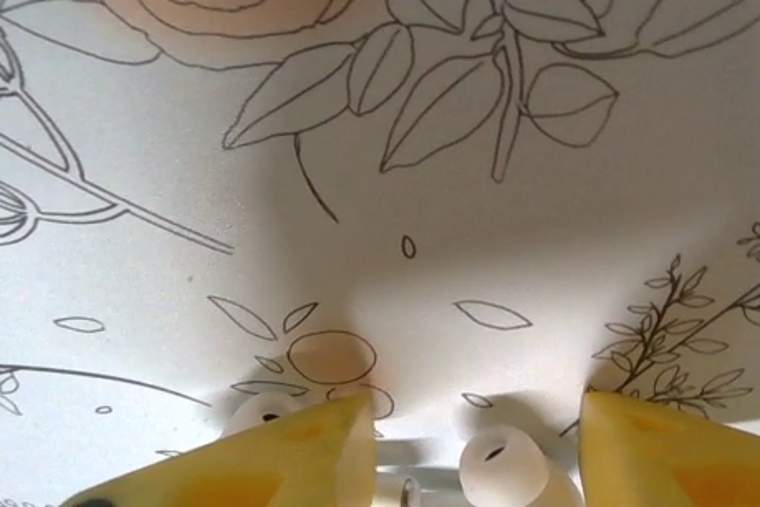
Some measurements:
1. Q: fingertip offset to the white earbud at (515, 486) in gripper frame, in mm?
5 to the right, 5 down and 7 back
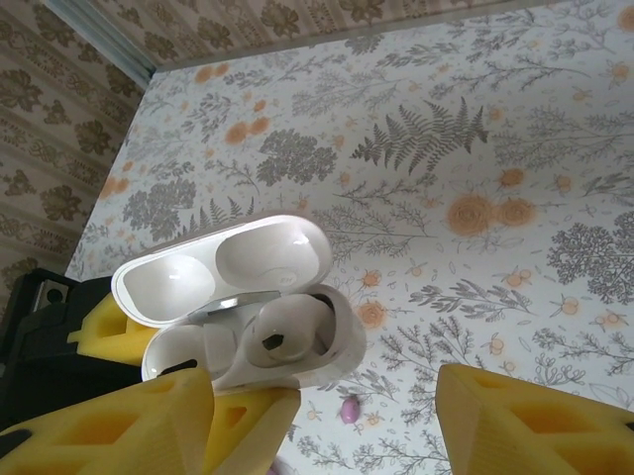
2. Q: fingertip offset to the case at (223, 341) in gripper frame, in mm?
26 to the left, 5 up and 9 forward
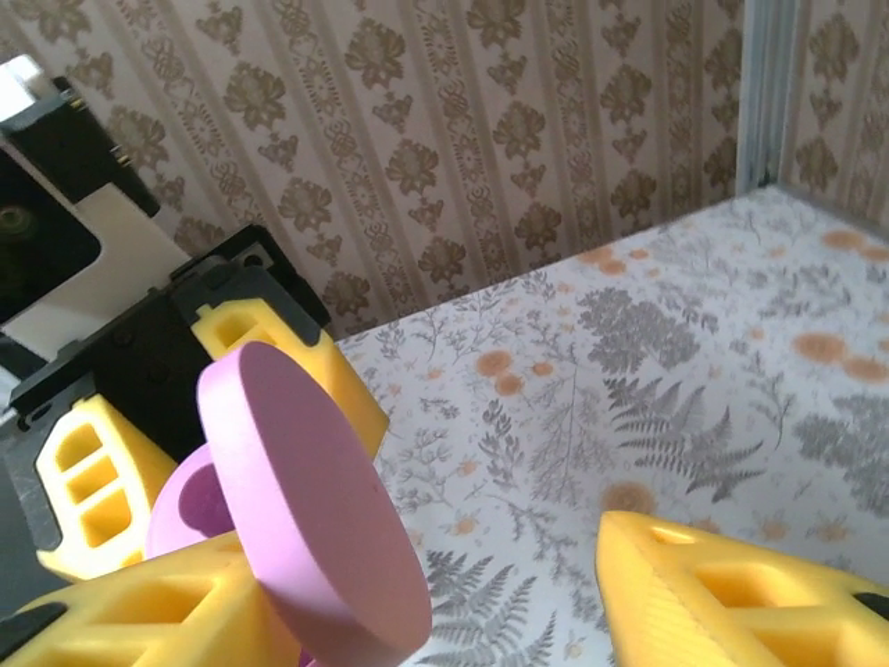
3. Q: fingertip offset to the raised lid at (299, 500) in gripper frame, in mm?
22 to the left, 20 up and 12 back
